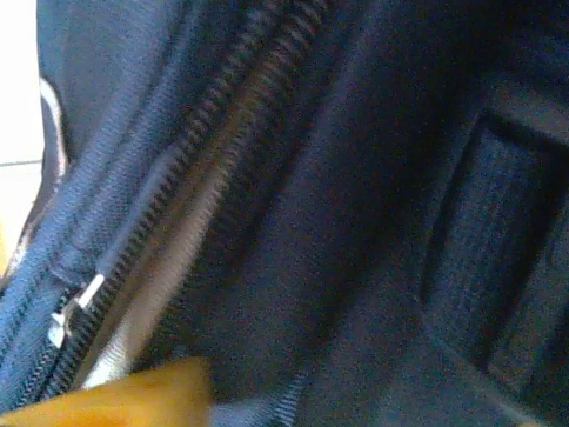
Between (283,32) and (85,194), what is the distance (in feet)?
0.15

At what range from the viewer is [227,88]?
76 mm

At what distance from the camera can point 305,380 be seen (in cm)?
9.0

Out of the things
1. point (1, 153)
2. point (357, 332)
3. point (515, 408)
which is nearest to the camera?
point (515, 408)

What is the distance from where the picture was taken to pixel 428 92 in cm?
7.7

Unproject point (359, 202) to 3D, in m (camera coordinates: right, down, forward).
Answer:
(0.013, -0.002, 0.082)

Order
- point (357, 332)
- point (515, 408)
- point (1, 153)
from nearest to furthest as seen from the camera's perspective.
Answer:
point (515, 408) → point (357, 332) → point (1, 153)

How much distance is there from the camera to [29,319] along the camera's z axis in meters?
0.10

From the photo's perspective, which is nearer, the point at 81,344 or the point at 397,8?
the point at 397,8

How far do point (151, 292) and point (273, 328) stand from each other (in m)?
0.02

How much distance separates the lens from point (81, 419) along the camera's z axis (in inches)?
2.85

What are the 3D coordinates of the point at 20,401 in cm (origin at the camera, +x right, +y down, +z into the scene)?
(-5.4, 3.9, 9.8)

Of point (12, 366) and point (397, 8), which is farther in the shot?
point (12, 366)

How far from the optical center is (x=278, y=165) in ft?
0.26

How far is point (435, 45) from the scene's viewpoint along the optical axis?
7.4 cm

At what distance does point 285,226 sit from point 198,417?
0.04 m

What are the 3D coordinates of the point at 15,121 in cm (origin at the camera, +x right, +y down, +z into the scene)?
(-38.1, -13.0, 67.6)

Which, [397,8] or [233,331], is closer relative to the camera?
[397,8]

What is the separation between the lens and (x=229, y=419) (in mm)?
95

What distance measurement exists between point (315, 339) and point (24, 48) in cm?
57.8

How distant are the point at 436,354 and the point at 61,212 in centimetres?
7.3

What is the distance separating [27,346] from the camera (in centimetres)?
9.6
